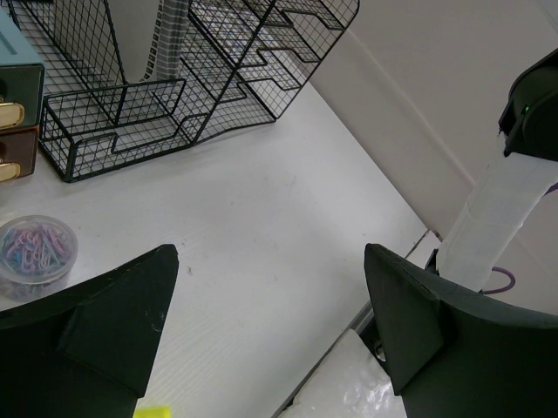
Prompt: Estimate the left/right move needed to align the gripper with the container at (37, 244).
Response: Left 7.7 inches.

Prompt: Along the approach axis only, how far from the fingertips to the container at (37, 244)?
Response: 3.0 inches.

